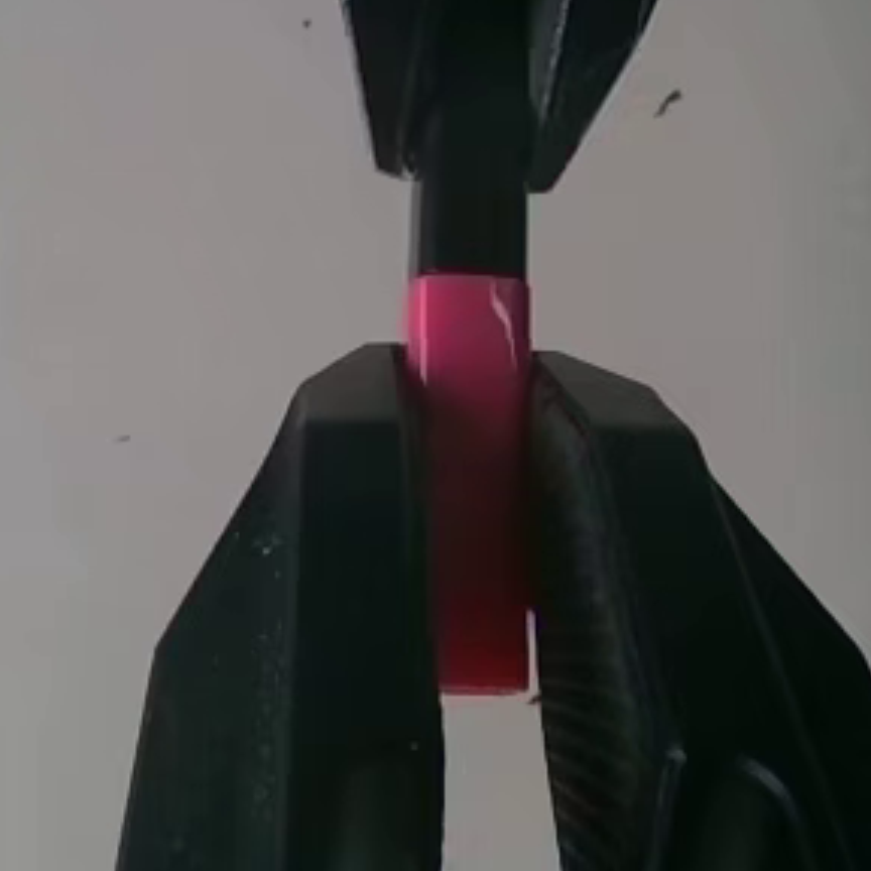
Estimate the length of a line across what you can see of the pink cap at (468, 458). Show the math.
Actual size ≈ 3.3 cm
Opposite edges: (468, 273), (468, 694)
Size in the image = 694 - 273 = 421 px
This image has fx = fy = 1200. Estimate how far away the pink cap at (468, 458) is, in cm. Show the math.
Depth = focal length · actual size / size in the image = 1200 · 3.3 / 421 = 9.4 cm
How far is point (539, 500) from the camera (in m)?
0.088
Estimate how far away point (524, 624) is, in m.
0.092
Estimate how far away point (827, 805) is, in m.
0.058
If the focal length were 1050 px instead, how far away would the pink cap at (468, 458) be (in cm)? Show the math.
Depth = focal length · actual size / size in the image = 1050 · 3.3 / 421 = 8.2 cm
